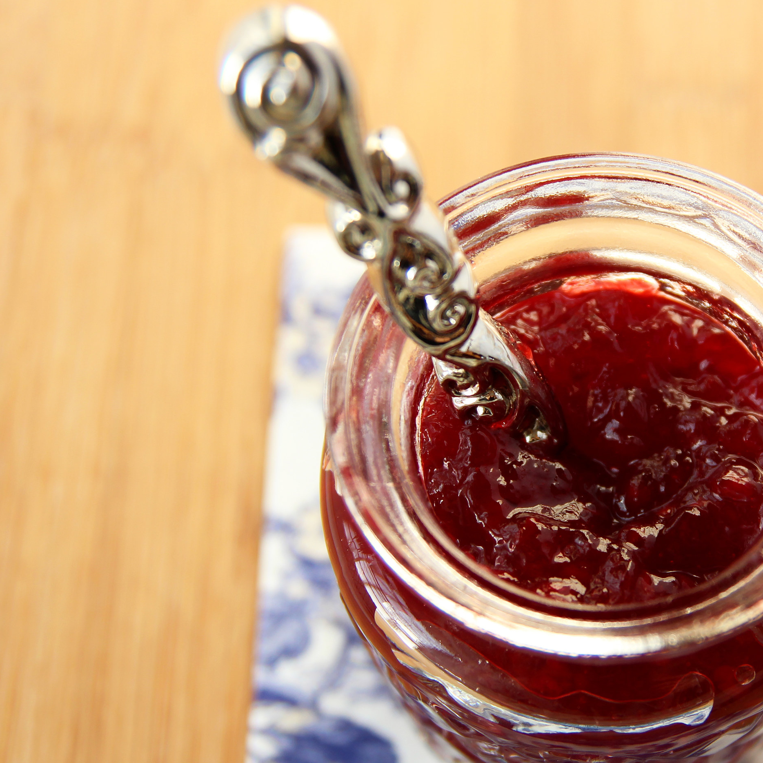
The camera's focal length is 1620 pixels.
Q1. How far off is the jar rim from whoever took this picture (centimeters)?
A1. roughly 19.6 centimeters

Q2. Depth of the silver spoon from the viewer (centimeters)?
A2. roughly 17.4 centimeters

